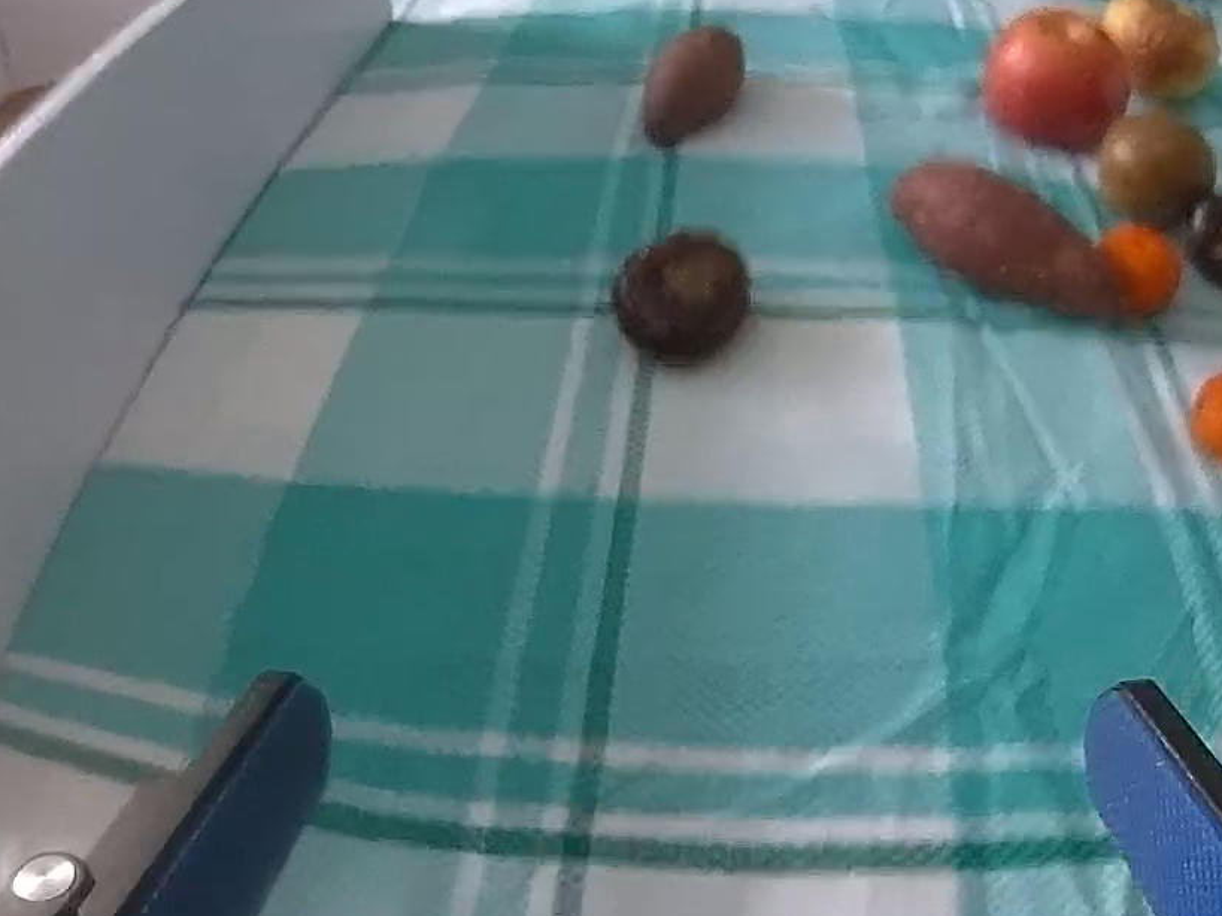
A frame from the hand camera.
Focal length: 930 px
Operator: To start with the leftmost of the two items in the image, which should the arm pick up, the long sweet potato located at column 1001, row 240 or the dark round fruit located at column 681, row 296?
Robot: the dark round fruit
Operator: From the camera's view, does putting your hand on the right side of the dark round fruit located at column 681, row 296 and pushing move the dark round fruit located at column 681, row 296 toward the yellow apple located at column 1163, row 39?
Robot: no
Operator: With pixel columns counted from the left edge, is the long sweet potato located at column 1001, row 240's column minus the centre column positive or negative?
Robot: positive
Operator: Which side edge of the frame is the long white box located at column 14, row 270 farthest from: right or left?
Robot: right
